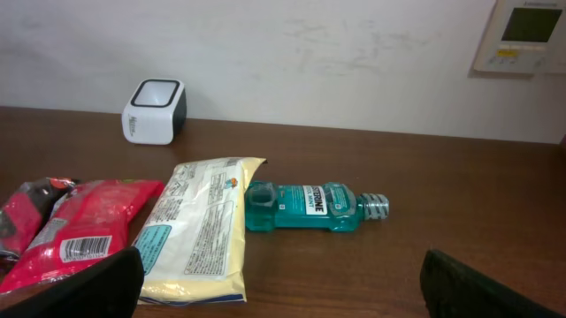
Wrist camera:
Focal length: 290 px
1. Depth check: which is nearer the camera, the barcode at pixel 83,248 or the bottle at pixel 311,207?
The barcode.
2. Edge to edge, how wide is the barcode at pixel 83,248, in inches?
About 0.8 in.
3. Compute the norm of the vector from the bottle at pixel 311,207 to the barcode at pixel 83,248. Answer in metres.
About 0.232 m.
